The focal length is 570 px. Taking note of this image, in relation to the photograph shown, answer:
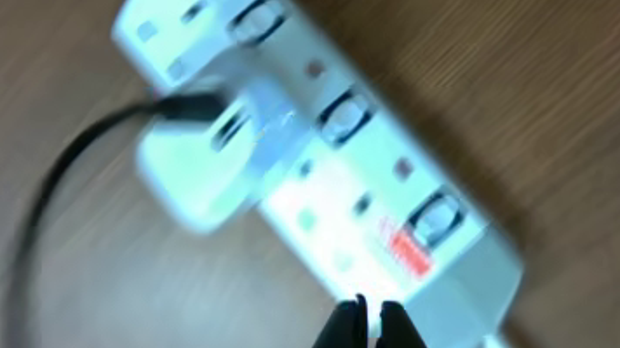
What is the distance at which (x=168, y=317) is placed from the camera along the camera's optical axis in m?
0.303

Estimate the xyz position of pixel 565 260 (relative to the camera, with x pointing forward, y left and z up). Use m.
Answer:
(0.222, -0.103, -0.035)

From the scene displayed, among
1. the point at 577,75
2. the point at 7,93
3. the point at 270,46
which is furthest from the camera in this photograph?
the point at 7,93

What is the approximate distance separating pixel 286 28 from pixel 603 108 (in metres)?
0.130

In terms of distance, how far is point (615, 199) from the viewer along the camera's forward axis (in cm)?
21.0

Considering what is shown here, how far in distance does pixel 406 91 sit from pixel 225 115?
0.257 ft

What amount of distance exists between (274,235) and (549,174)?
0.415ft

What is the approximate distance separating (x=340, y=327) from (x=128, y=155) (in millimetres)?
234

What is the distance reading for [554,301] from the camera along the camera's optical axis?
227mm

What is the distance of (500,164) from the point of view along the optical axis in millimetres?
224

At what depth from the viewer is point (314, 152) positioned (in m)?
0.226

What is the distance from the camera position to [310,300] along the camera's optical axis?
270 mm

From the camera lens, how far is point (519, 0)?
0.209 m

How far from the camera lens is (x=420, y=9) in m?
0.225

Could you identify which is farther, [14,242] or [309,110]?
[14,242]

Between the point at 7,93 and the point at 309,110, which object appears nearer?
the point at 309,110

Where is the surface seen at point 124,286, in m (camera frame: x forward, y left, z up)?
(0.310, 0.095, -0.057)
